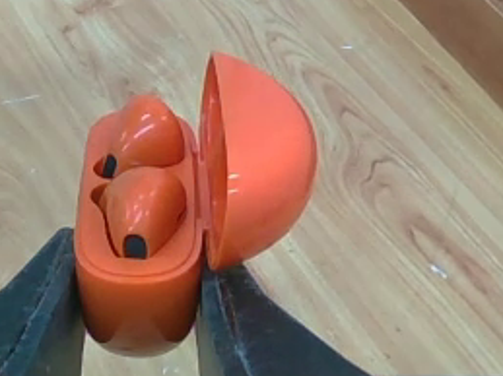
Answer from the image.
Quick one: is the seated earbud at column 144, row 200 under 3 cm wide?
Yes.

